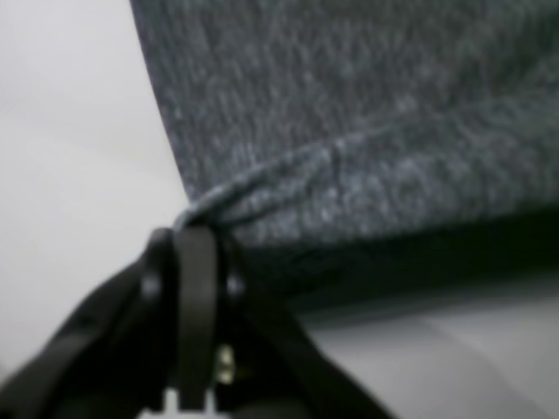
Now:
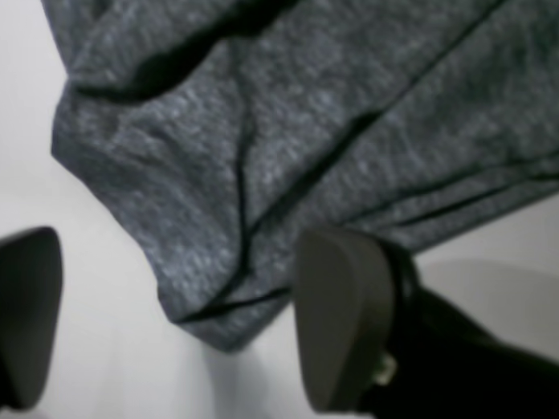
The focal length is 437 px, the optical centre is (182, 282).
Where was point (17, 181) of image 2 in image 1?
[31, 99]
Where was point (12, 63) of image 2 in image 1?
out of view
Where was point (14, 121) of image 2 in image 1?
[41, 33]
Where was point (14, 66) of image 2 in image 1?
out of view
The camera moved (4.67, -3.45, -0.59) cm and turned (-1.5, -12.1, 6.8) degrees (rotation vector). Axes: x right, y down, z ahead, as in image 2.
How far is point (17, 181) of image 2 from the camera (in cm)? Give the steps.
Match in image 1: (31, 99)
Lens distortion: small
Without the rotation = (31, 99) rotated by (1.5, 12.1, -6.8) degrees = (107, 109)
Disparity in x = 107 − 17 = 90 px
Pixels from centre = 107 − 182 = -75 px
Depth = (focal length × move right − pixels from centre × move ahead) ÷ disparity = (437 × 4.67 − (-75) × (-0.59)) ÷ 90 = (2040.79 − 44.25) ÷ 90 = 1996.54 ÷ 90 = 22.2 cm
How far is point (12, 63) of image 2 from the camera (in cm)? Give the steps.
Match in image 1: out of view, so can't triangulate
Depth ≈ 20.0 cm
